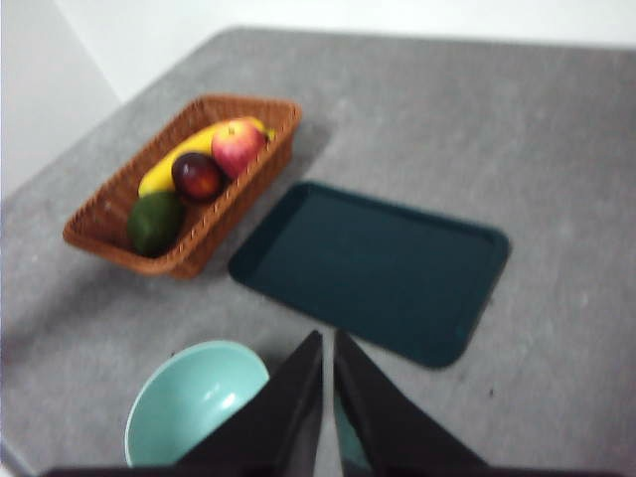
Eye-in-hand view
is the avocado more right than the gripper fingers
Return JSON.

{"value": false}

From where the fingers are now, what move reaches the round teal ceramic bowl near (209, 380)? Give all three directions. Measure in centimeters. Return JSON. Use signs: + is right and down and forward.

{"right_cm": -10.3, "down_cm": 18.7, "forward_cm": 21.7}

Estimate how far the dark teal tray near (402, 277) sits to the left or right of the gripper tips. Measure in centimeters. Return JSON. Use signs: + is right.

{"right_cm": 7.6}

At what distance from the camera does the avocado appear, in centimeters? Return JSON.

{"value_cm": 52.0}

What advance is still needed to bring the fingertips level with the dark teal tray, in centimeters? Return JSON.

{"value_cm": 29.6}

